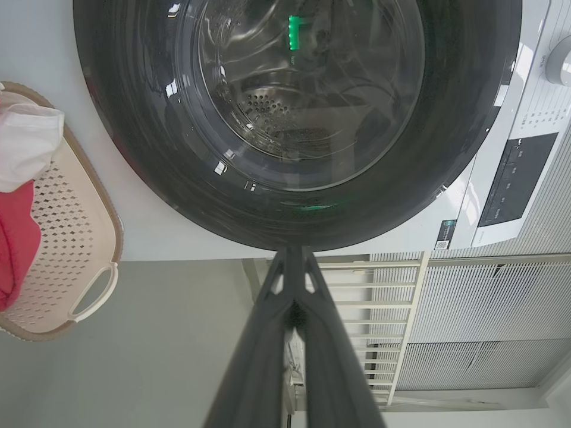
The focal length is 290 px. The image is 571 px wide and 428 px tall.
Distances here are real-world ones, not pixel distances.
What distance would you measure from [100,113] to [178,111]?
9.8 centimetres

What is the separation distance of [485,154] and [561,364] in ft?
8.932

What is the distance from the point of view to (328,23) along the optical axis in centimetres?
35.8

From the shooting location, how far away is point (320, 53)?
37.9cm

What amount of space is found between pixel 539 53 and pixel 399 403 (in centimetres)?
268.1

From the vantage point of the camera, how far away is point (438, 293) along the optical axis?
1.775 meters

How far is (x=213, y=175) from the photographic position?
16.67 inches

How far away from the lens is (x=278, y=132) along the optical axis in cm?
43.7

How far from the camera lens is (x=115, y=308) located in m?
0.670

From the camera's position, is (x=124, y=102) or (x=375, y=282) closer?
(x=124, y=102)

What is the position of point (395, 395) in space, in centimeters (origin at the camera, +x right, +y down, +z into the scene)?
(91.0, 149.3, 234.7)

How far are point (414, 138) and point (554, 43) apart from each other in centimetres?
19.7

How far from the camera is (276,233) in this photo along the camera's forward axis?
45.0 centimetres

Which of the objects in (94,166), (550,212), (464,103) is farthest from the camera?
(550,212)

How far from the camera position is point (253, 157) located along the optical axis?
450 millimetres

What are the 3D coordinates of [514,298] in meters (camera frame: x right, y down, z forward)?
(1.443, 0.532, 1.744)

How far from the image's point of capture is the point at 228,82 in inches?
16.16

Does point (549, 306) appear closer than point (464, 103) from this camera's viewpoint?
No

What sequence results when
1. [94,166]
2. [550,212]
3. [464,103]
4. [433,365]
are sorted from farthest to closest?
[433,365], [550,212], [94,166], [464,103]

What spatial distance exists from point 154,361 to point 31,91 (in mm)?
743

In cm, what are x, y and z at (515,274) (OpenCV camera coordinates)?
(136.5, 36.0, 164.6)

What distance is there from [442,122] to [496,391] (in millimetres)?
2910

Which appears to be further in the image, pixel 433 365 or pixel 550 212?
pixel 433 365
